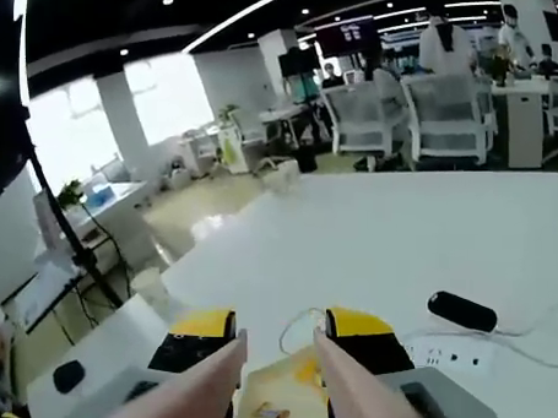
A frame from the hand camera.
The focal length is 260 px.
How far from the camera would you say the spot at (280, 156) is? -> approx. 375.2 centimeters
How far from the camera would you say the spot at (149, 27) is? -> approx. 284.6 centimeters
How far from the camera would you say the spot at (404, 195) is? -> approx. 63.8 centimeters
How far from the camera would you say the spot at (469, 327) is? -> approx. 26.3 centimeters
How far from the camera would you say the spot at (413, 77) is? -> approx. 117.6 centimeters
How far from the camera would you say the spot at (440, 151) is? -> approx. 134.9 centimeters
